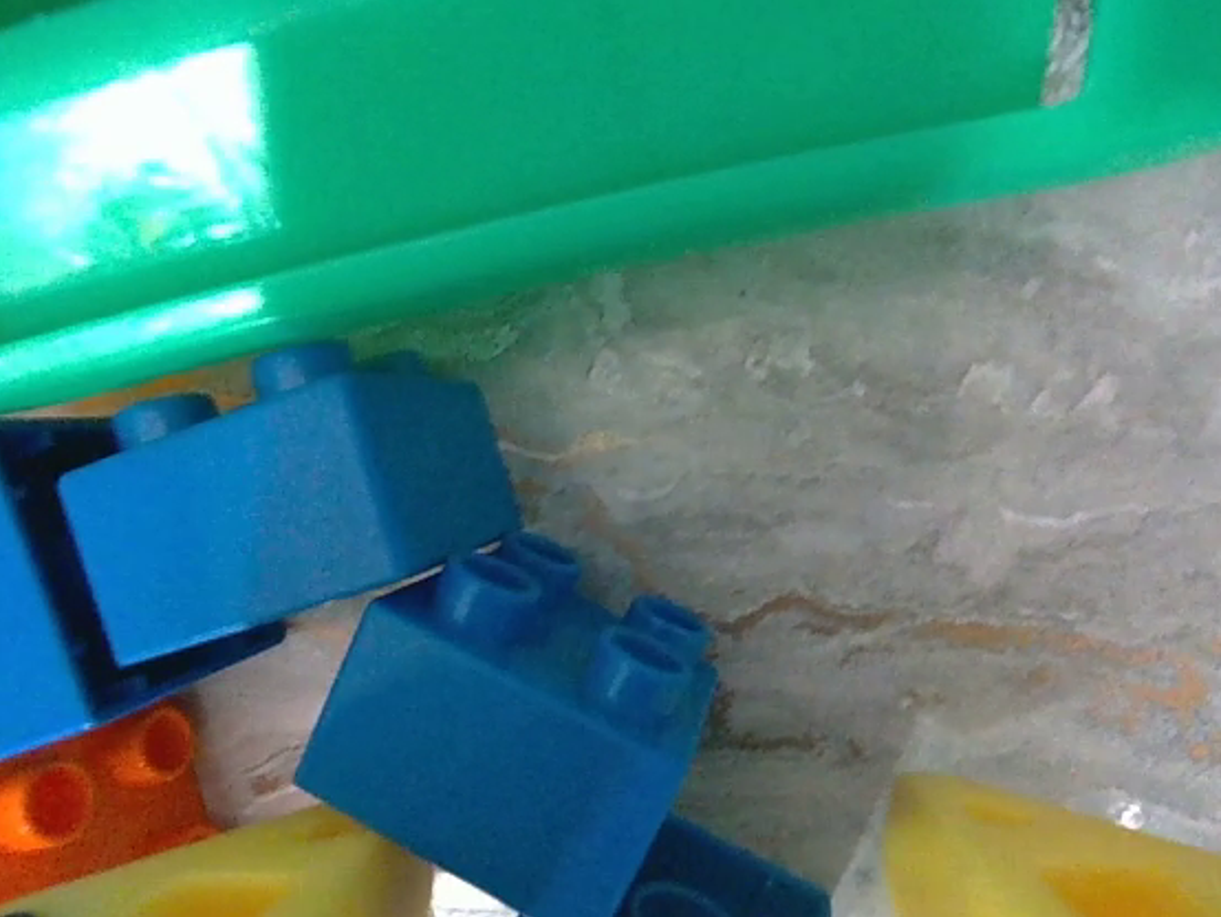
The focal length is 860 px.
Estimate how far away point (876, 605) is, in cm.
9.8
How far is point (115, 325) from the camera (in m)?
0.071
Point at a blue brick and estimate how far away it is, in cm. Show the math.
Pixel: (505, 737)
Edge pixels: (357, 631), (673, 802)
Apparent size = sqrt((673 - 357)^2 + (802 - 631)^2) = 359 px
True size: about 3.0 cm
Depth = focal length * true size / apparent size = 860 * 3.0 / 359 = 7.2 cm
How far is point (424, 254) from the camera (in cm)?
6.7
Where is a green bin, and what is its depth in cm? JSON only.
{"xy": [607, 144], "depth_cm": 6.2}
